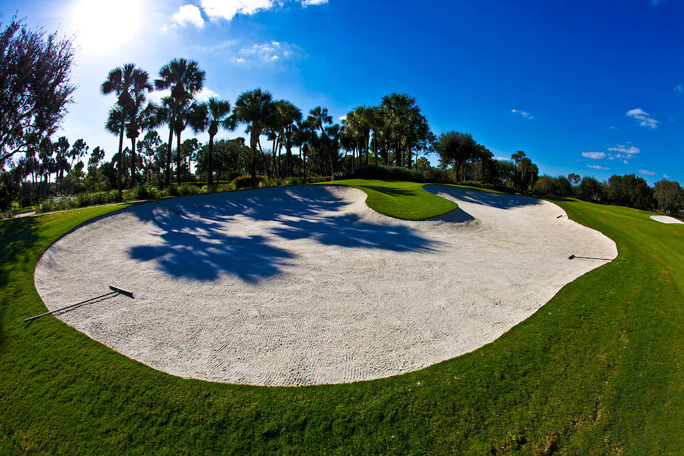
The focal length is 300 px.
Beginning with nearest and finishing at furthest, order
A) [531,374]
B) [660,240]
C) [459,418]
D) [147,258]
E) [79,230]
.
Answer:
[459,418], [531,374], [147,258], [79,230], [660,240]

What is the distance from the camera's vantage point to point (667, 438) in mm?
3348

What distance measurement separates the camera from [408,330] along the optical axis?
16.7 ft

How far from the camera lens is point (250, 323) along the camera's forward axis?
16.7 ft

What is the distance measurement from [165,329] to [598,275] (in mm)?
9639

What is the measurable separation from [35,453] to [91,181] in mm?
67302

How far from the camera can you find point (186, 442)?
312 centimetres

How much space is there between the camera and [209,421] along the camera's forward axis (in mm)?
3307

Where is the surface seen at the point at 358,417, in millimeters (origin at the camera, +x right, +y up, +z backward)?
(180, -2127, -3410)

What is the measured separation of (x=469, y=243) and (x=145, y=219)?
1263cm

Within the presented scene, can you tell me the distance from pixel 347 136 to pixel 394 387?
4860 cm

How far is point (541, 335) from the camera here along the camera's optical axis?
4934 millimetres

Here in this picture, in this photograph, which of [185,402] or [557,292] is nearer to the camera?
[185,402]

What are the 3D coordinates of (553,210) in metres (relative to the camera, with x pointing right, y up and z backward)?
(11.62, 0.94, -16.67)

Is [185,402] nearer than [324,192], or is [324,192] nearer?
[185,402]

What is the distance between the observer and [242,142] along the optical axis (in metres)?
69.6

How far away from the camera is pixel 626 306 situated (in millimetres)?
5996

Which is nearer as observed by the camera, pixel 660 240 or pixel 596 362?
pixel 596 362

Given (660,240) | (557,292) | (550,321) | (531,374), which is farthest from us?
(660,240)

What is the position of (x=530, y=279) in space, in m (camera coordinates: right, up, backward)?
(4.60, -1.25, -7.41)

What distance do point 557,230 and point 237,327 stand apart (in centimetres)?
1358

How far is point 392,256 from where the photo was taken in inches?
339

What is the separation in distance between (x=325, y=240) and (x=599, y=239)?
34.0 feet
